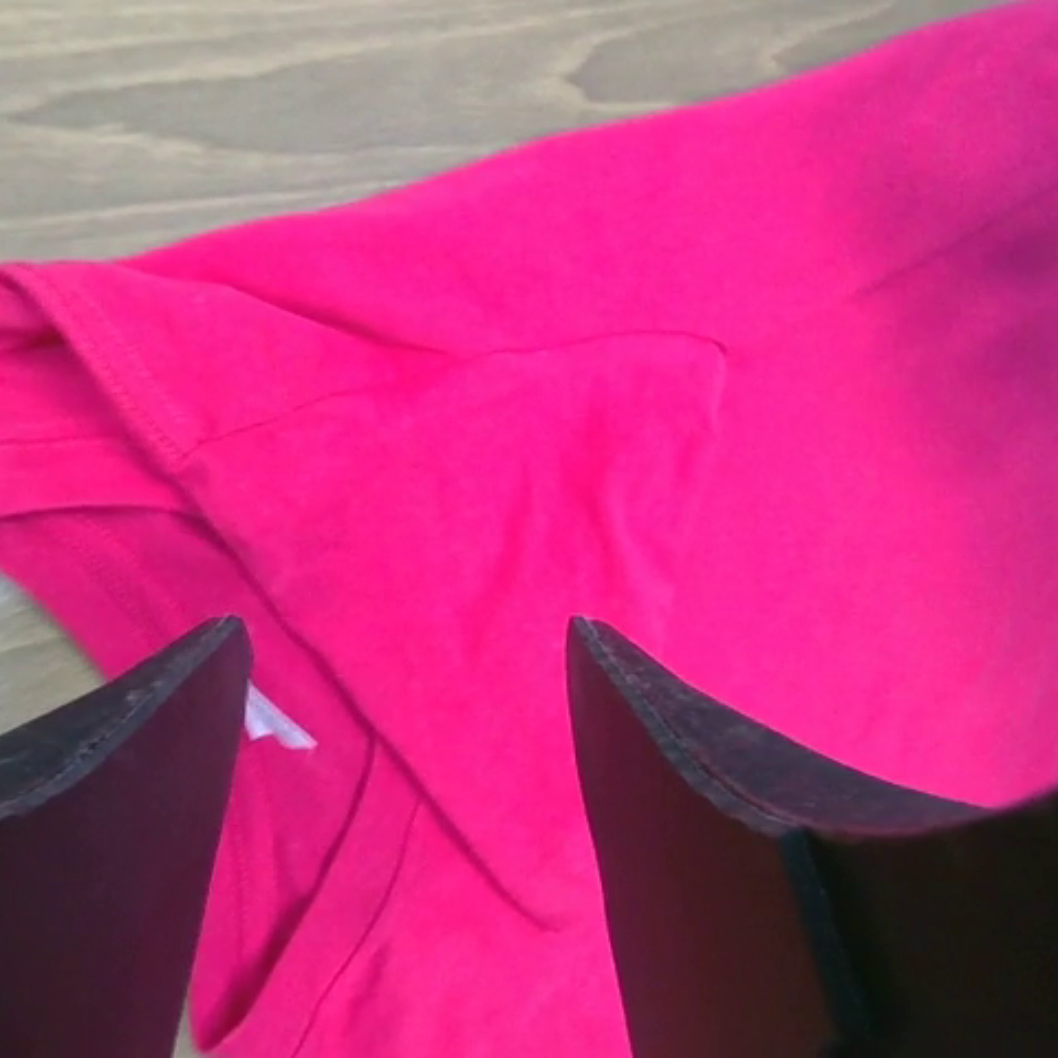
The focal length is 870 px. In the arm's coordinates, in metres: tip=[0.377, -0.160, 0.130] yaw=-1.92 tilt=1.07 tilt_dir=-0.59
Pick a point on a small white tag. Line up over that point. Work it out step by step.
Small white tag: pixel (265, 721)
Going straight down, the gripper lands at: (266, 643)
Gap right in the image ≈ 0.000 m
Gap up in the image ≈ -0.021 m
Image right, in the arm's axes = (cos(yaw), sin(yaw)) = (cos(-1.92), sin(-1.92)) = (-0.342, -0.940)
Image up, in the arm's axes = (-sin(yaw), cos(yaw)) = (0.940, -0.342)
Move = gap right × image right + gap up × image up = 0.000 × (-0.342, -0.940) + (-0.021) × (0.940, -0.342) = (-0.020, 0.007) m
Target = tip + move = (0.377, -0.160) + (-0.020, 0.007) = (0.357, -0.153) m
Distance to move = √((-0.020)² + 0.007²) = 0.021 m
Lined up to begin with (within 0.02 m)? 0.021 ≥ 0.02, so no
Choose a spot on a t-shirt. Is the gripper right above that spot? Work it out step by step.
T-shirt: pixel (754, 380)
Going straight down, the gripper lands at: (266, 643)
Gap right in the image ≈ 0.191 m
Gap up in the image ≈ 0.104 m
Image right, in the arm's axes = (cos(yaw), sin(yaw)) = (cos(-1.92), sin(-1.92)) = (-0.342, -0.940)
Image up, in the arm's axes = (-sin(yaw), cos(yaw)) = (0.940, -0.342)
Move = gap right × image right + gap up × image up = 0.191 × (-0.342, -0.940) + 0.104 × (0.940, -0.342) = (0.032, -0.215) m
Target = tip + move = (0.377, -0.160) + (0.032, -0.215) = (0.409, -0.375) m
Distance to move = √(0.032² + (-0.215)²) = 0.217 m
Lined up (within 0.02 m)? 0.217 ≥ 0.02, so no
